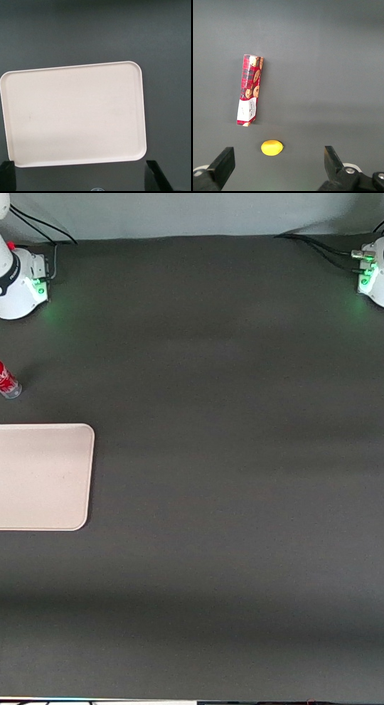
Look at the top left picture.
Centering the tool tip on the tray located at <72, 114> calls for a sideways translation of 0.04 meters to the left.
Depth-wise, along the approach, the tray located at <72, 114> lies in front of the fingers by 0.44 meters.
